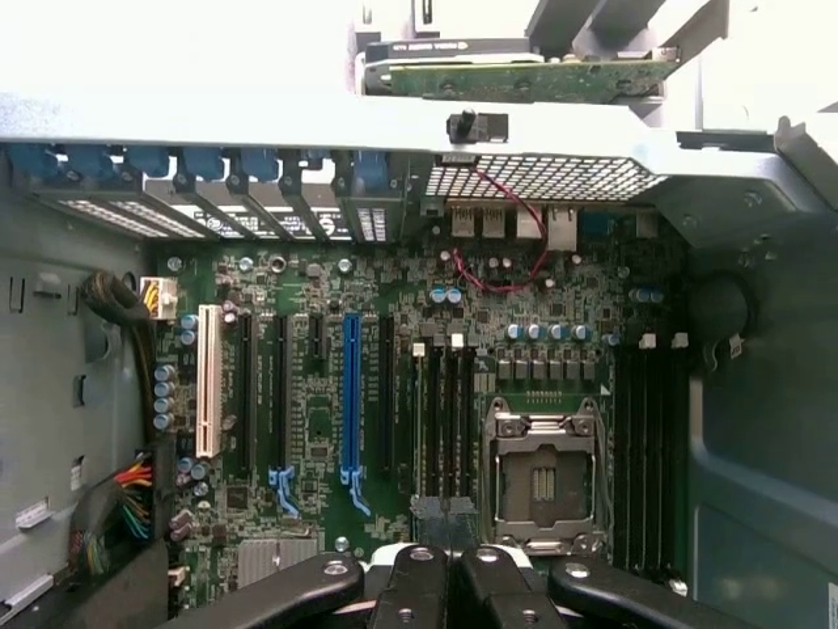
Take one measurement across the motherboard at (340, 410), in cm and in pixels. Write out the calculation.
Physical span: about 27.5 cm
Edge pixels: (158, 428), (614, 385)
Apparent span = sqrt((614 - 158)^2 + (428 - 385)^2) = 458 px
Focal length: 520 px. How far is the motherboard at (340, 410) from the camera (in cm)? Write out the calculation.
Distance from the camera = focal length * physical span / apparent span = 520 * 27.5 / 458 = 31.2 cm
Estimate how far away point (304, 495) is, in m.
0.310
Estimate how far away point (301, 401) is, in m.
0.311
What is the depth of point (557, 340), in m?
0.317
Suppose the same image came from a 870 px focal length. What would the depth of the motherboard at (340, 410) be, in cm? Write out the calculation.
Distance from the camera = focal length * physical span / apparent span = 870 * 27.5 / 458 = 52.2 cm
